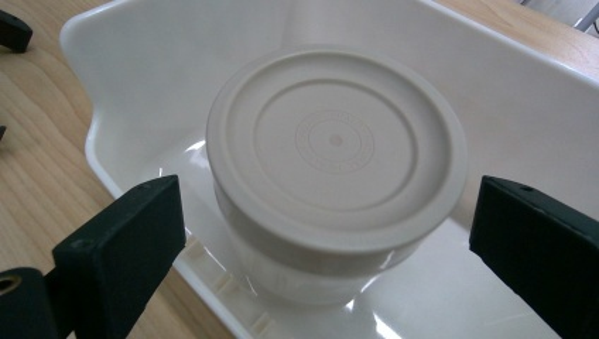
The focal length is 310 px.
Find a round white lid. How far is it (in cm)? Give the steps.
Position in the image: (335, 143)
Edges: (208, 149), (465, 149)
Size in pixels = 465 - 208 = 257 px
Actual size ≈ 7.5 cm
Depth = focal length * actual size / size in pixels = 310 * 7.5 / 257 = 9.0 cm
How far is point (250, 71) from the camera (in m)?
0.102
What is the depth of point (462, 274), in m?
0.161
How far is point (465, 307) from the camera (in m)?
0.152
